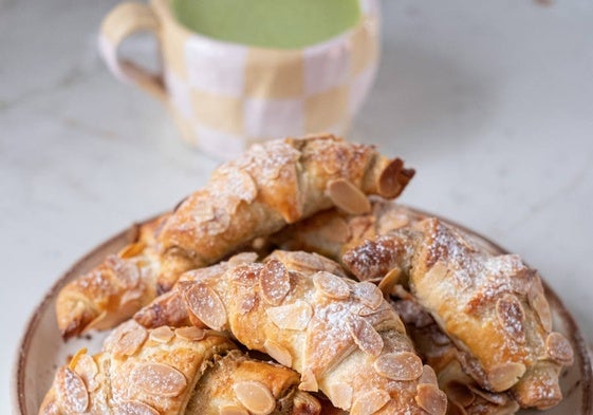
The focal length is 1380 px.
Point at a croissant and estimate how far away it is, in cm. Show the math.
Location: (234, 218)
Endpoints: (56, 313), (373, 148)
Size in pixels = √((373 - 56)² + (313 - 148)²) = 357 px
Physical size ≈ 12.6 cm
Depth = focal length · physical size / size in pixels = 1380 · 12.6 / 357 = 48.7 cm
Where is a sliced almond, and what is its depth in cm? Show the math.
Location: (159, 379)
Endpoints: (130, 374), (186, 385)
Size in pixels = √((186 - 130)² + (385 - 374)²) = 57 px
Physical size ≈ 1.8 cm
Depth = focal length · physical size / size in pixels = 1380 · 1.8 / 57 = 43.6 cm
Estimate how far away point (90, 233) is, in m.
0.64
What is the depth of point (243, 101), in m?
0.63
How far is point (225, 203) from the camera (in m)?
0.48
